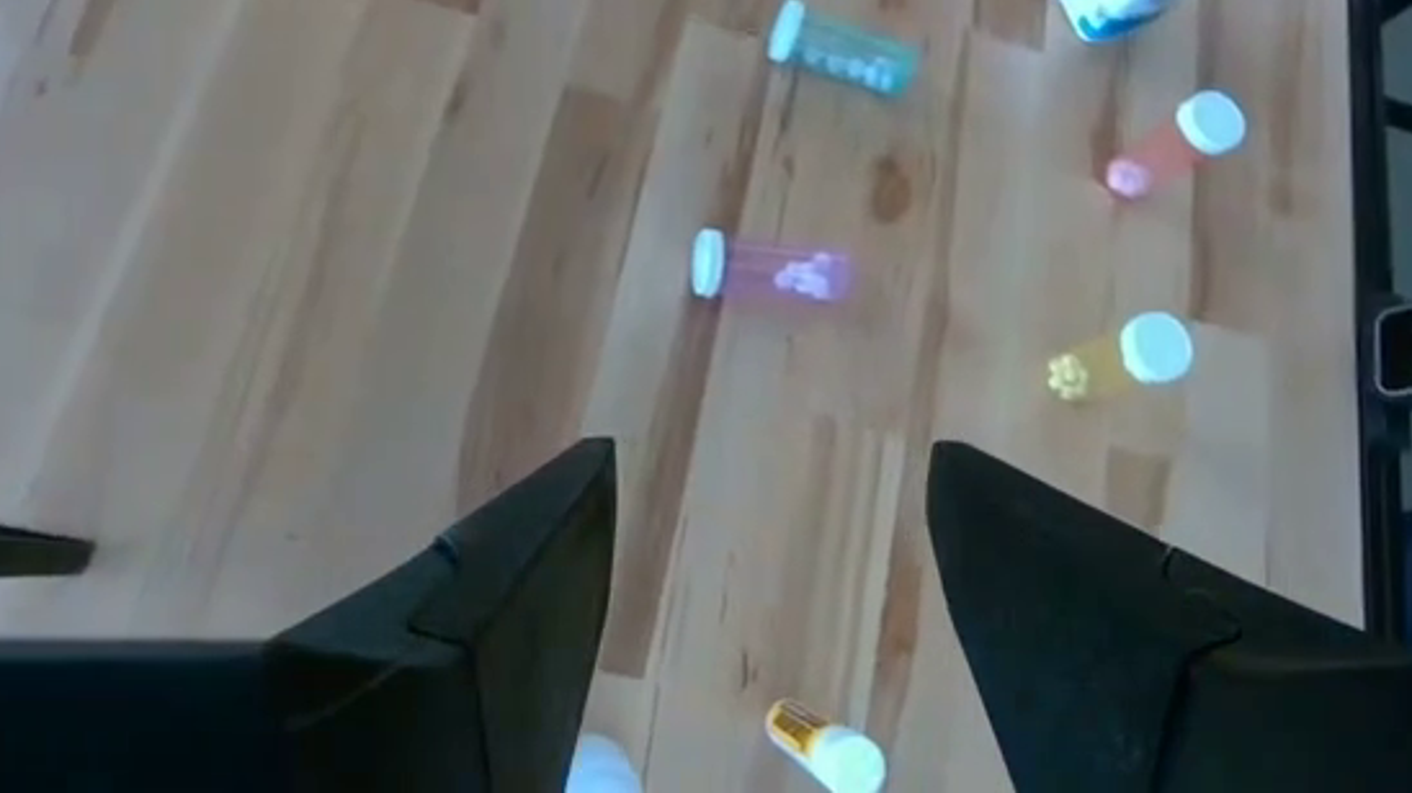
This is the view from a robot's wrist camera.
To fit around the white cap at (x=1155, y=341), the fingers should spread 0.03 meters.
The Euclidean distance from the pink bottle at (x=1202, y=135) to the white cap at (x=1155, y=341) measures 0.10 meters.
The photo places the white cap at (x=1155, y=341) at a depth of 0.32 meters.
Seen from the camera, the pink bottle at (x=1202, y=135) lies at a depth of 0.35 meters.
